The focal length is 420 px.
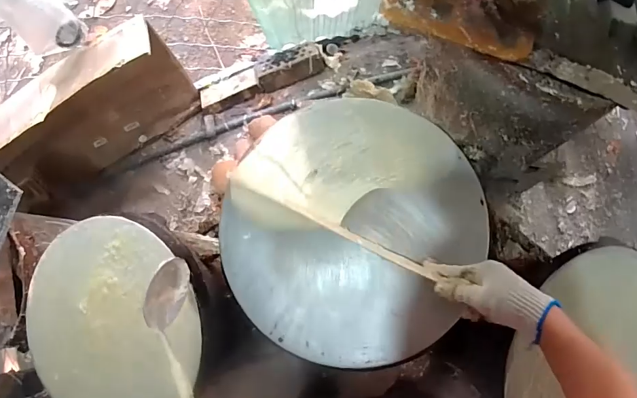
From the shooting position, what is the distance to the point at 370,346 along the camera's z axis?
55.3 centimetres

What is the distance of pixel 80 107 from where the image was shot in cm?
139.2

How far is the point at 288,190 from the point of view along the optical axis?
0.59 metres

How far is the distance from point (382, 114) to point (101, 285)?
0.53 m

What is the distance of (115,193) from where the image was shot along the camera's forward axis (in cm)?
151.2

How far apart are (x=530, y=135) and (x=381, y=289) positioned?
405 millimetres

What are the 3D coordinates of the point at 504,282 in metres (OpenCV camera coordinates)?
(0.222, 0.091, 0.455)

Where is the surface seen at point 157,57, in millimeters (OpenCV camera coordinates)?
(-558, -531, 1367)

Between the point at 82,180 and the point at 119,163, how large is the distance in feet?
0.59

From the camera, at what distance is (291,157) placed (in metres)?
0.62

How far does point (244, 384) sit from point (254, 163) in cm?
95.9

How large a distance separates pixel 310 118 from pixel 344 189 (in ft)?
0.42

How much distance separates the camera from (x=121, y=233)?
634mm

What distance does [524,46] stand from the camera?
49.3cm

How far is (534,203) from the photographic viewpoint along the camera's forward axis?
1335 mm

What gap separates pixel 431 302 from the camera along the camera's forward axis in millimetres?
564

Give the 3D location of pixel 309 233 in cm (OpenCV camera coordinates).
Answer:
(-1.2, 4.8, 58.2)
